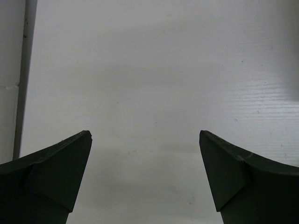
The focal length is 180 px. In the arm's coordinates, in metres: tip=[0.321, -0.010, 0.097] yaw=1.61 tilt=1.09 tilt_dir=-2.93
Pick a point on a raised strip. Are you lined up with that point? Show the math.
Raised strip: at (21, 79)
Spot straight below the gripper: (167, 138)
Offset right in the picture ≈ -0.345 m
Offset up in the picture ≈ 0.140 m
Picture right, in the arm's axes = (cos(yaw), sin(yaw)) = (cos(1.61), sin(1.61)) = (-0.039, 0.999)
Picture up, in the arm's axes = (-sin(yaw), cos(yaw)) = (-0.999, -0.039)
Move = offset right × picture right + offset up × picture up = -0.345 × (-0.039, 0.999) + 0.140 × (-0.999, -0.039) = (-0.126, -0.350) m
New position = tip + move = (0.321, -0.010) + (-0.126, -0.350) = (0.195, -0.360) m
Length of the move = √((-0.126)² + (-0.350)²) = 0.372 m
Lined up (within 0.02 m)? 0.372 ≥ 0.02, so no
